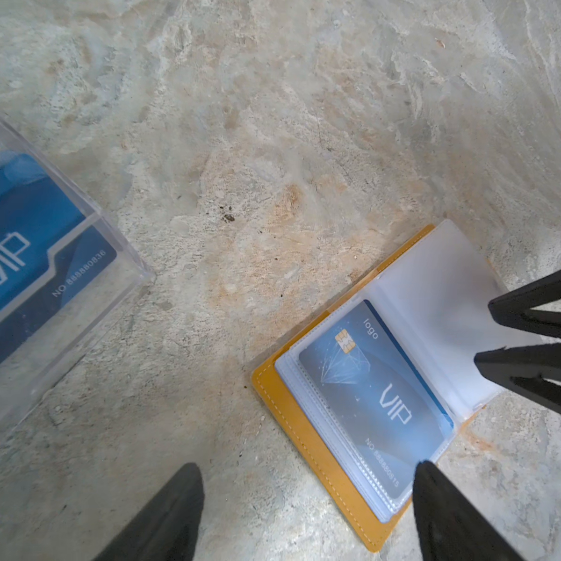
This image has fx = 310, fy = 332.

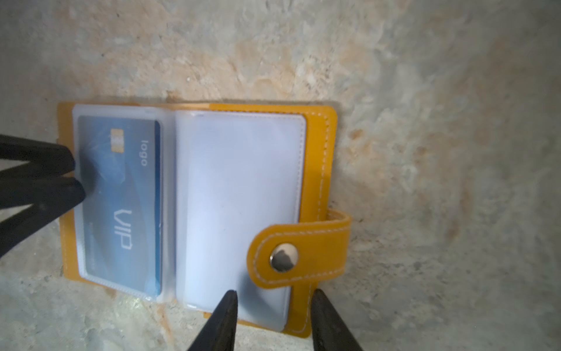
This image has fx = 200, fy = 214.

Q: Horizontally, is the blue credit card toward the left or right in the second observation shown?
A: left
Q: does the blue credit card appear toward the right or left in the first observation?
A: right
